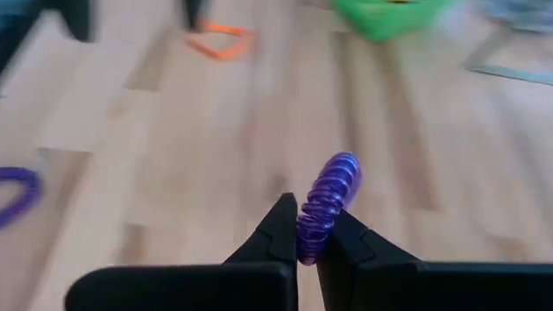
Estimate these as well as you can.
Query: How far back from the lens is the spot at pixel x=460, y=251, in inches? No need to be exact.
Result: Looks like 10 in.
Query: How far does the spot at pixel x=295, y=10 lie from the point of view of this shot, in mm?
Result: 369 mm, roughly.
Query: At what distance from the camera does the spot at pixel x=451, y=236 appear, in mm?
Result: 247 mm or so.
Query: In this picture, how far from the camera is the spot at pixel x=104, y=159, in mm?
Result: Approximately 234 mm.
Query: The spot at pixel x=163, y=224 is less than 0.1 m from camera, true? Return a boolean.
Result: False
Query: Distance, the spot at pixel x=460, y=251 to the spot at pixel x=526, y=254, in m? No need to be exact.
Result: My estimate is 0.07 m.
